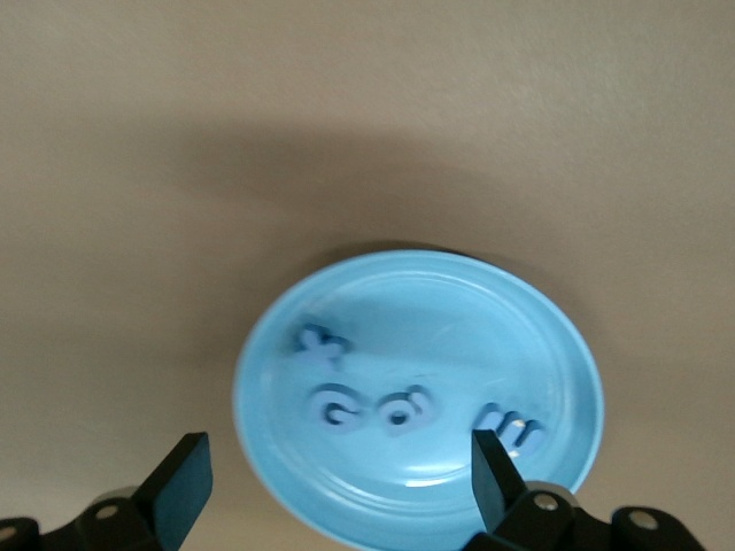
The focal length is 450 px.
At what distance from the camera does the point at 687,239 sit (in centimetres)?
21.8

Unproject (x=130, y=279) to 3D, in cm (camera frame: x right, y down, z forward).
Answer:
(-14.0, 0.1, 25.8)

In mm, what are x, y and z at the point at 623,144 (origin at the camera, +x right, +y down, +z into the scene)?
(119, -63, 208)

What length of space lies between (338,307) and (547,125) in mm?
139

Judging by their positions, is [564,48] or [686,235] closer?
[564,48]

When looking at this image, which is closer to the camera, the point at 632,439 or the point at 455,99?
the point at 455,99

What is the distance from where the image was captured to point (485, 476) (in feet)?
0.42

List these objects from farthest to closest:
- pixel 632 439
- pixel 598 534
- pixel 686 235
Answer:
1. pixel 632 439
2. pixel 686 235
3. pixel 598 534

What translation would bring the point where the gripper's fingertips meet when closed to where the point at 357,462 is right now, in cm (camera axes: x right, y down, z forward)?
(0.3, 5.6, 11.3)

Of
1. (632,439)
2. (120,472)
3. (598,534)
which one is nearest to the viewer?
(598,534)

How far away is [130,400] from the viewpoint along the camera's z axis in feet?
0.94

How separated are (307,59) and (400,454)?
0.744 feet

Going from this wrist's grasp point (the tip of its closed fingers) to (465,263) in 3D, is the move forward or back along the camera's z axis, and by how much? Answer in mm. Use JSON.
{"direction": "forward", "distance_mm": 47}

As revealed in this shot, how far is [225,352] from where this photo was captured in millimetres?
268

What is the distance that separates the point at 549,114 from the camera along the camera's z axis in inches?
8.14

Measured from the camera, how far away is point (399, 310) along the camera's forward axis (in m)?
0.24

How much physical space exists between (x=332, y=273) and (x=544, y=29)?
0.485 feet

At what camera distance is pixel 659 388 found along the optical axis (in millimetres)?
245

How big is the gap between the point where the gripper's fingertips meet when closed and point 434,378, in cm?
10.2

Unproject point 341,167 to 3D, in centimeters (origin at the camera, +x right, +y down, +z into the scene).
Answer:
(-1.4, -5.6, 22.5)

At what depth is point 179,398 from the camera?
28.2 centimetres

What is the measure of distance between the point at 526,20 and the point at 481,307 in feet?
0.45

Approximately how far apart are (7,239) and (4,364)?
89mm

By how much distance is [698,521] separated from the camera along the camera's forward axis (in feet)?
0.88

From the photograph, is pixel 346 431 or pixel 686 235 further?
pixel 346 431

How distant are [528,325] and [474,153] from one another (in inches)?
3.69

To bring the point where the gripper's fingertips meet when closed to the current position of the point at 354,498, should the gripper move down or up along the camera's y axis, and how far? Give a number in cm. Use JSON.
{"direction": "down", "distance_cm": 8.2}
